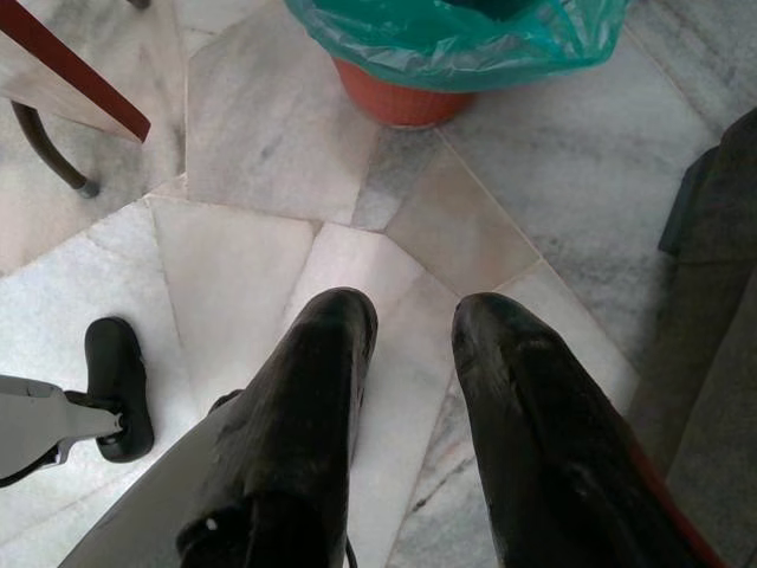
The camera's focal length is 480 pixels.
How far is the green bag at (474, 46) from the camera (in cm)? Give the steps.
Actual span ≈ 22.6 cm
Edge pixels: (322, 46), (614, 46)
Apparent span = 614 - 322 = 292 px
Depth = focal length × actual span / apparent span = 480 × 22.6 / 292 = 37.2 cm
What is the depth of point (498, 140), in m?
0.640
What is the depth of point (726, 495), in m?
0.334
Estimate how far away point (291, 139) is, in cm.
63.7
